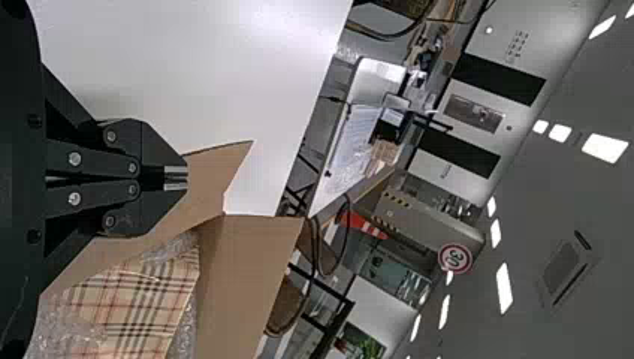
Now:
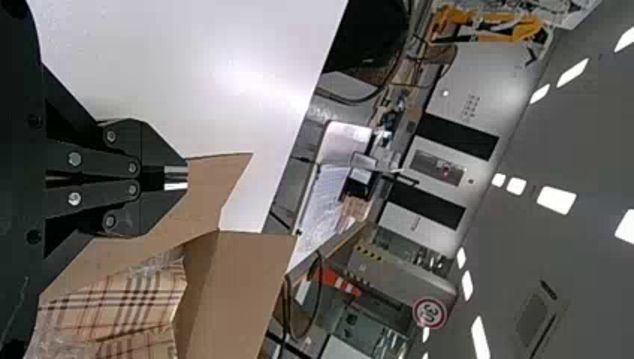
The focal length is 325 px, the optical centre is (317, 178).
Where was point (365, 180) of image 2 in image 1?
[397, 122]
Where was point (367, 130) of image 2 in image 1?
[400, 69]
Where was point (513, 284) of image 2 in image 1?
[544, 234]
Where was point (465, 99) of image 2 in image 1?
[511, 36]
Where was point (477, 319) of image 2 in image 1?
[503, 265]
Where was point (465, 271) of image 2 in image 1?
[494, 220]
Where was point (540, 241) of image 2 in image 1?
[579, 191]
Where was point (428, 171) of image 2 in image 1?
[463, 117]
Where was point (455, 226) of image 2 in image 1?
[487, 175]
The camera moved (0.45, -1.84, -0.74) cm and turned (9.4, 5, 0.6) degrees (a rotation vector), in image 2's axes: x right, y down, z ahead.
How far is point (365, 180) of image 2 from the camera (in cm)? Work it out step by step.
Match in image 1: (397, 122)
Lens distortion: small
Corrected for the turn = (397, 122) rotated by (-9.4, -5, -0.6) degrees = (366, 176)
Shift in y = 176 - 180 = -4 px, too small to triangulate
Depth ≈ 146.1 cm
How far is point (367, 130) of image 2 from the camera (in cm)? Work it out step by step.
Match in image 1: (400, 69)
Lens distortion: small
Corrected for the turn = (400, 69) rotated by (-9.4, -5, -0.6) degrees = (367, 126)
Shift in y = 126 - 130 = -4 px, too small to triangulate
Depth ≈ 146.1 cm
